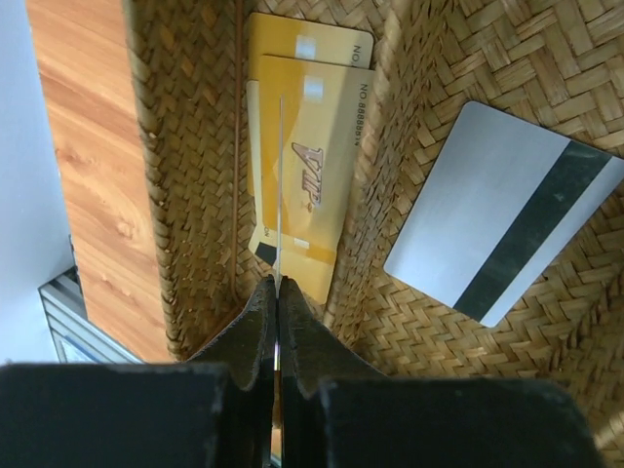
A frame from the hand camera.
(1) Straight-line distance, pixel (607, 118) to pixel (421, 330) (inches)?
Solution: about 4.7 inches
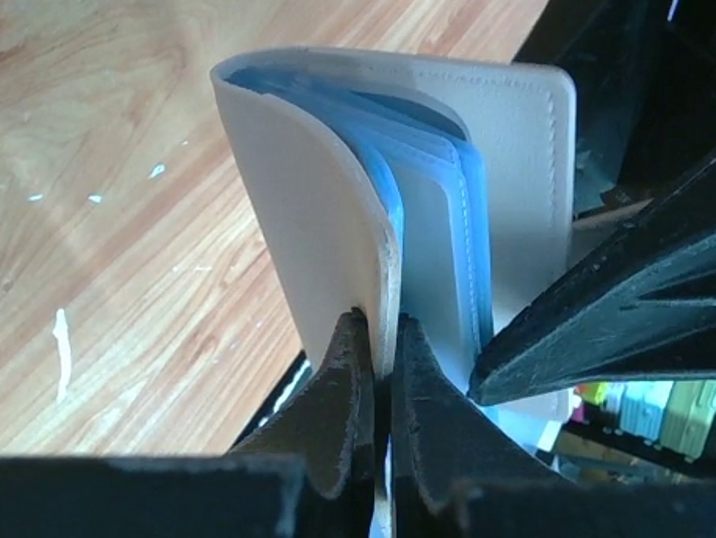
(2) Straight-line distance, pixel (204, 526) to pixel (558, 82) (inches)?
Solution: about 4.2 inches
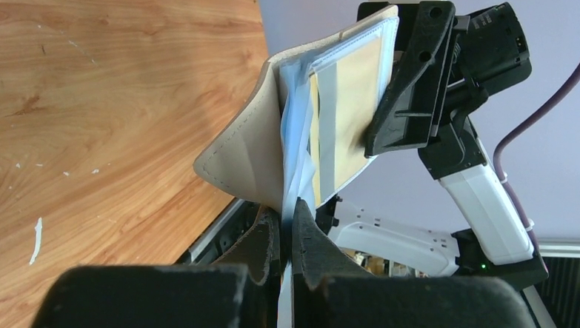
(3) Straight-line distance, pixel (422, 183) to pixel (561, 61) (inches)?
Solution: about 13.4 inches
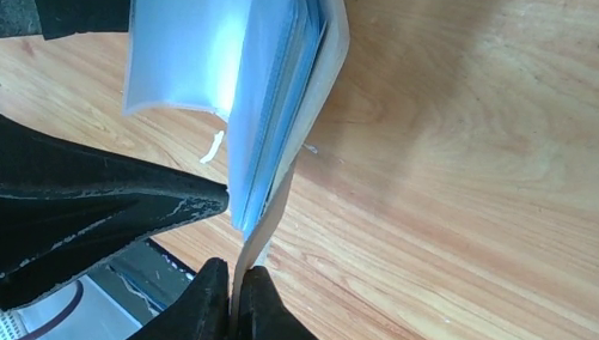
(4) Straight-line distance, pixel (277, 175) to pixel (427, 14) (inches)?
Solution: about 2.7 inches
